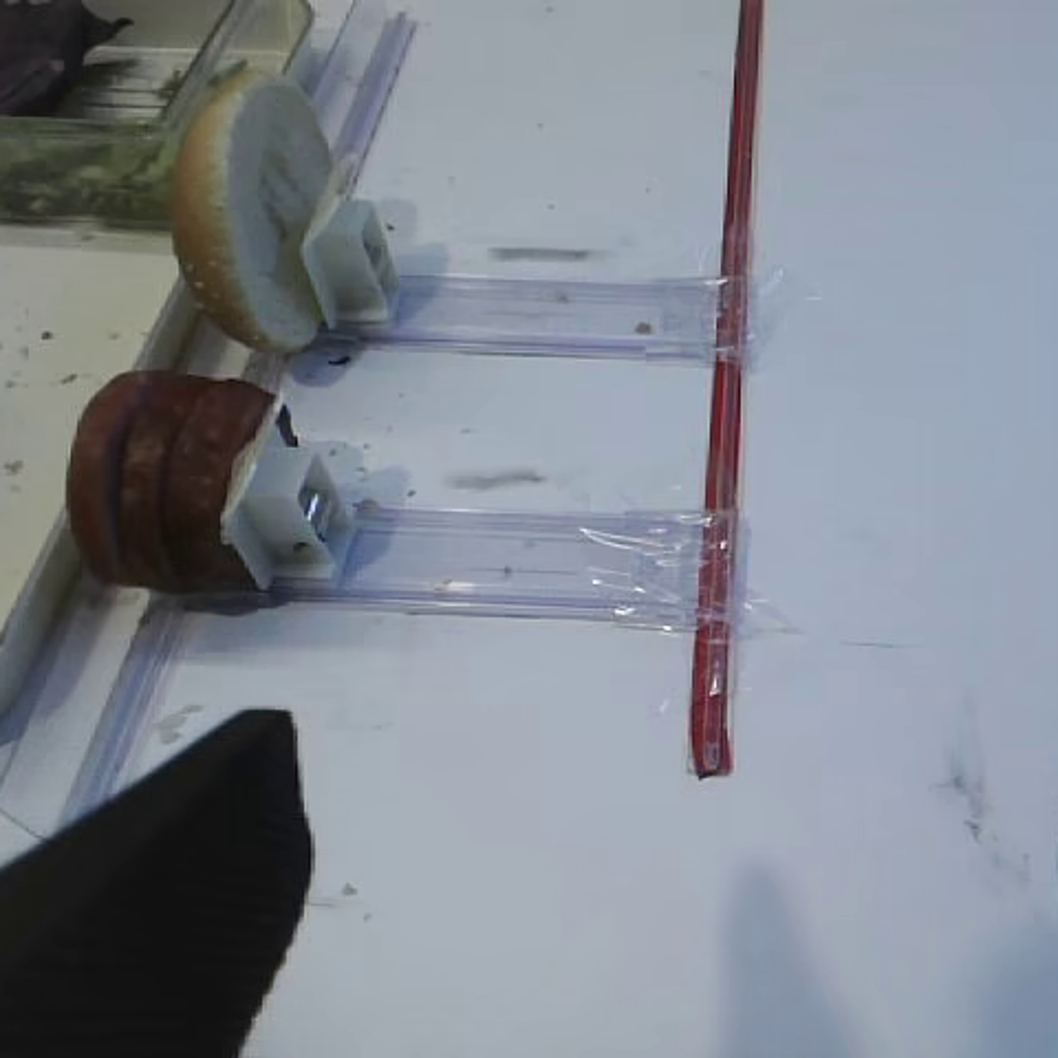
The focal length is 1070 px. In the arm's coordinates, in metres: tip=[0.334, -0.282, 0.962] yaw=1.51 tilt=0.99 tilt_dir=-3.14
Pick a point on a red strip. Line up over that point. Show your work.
Red strip: at (713, 759)
Where the gripper would land: (744, 1042)
Offset right in the image ≈ -0.006 m
Offset up in the image ≈ 0.070 m
Image right, in the arm's axes = (cos(yaw), sin(yaw)) = (cos(1.51), sin(1.51)) = (0.061, 0.998)
Image up, in the arm's axes = (-sin(yaw), cos(yaw)) = (-0.998, 0.061)
Move = offset right × image right + offset up × image up = -0.006 × (0.061, 0.998) + 0.070 × (-0.998, 0.061) = (-0.070, -0.002) m
New position = tip + move = (0.334, -0.282) + (-0.070, -0.002) = (0.264, -0.284) m
Length of the move = √((-0.070)² + (-0.002)²) = 0.070 m
Lined up to begin with (within 0.02 m)? 0.070 ≥ 0.02, so no
